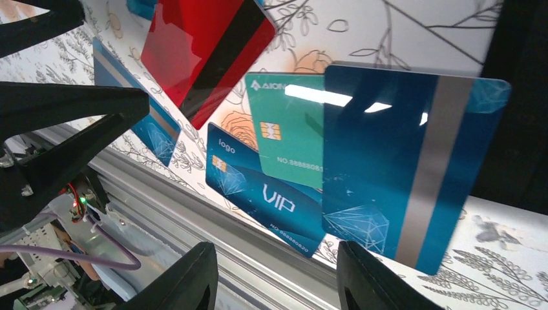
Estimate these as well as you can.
In image coordinates where y increases downward, which object has the smaller y value: the teal card @ [286, 98] or the glossy blue card @ [280, 203]?
=> The teal card
Suppose the teal card @ [286, 98] is centered in the frame; which way should the camera turn to center the blue credit card @ [156, 129] instead, right or left?
=> Left
If this scene were split into depth-ordered layers for compositing, would the layer for the teal card @ [286, 98] sit above the layer for the blue credit card @ [156, 129]?
=> Yes
Swiping the blue credit card @ [156, 129] toward the gripper: right or left, from the camera's view?
=> Right
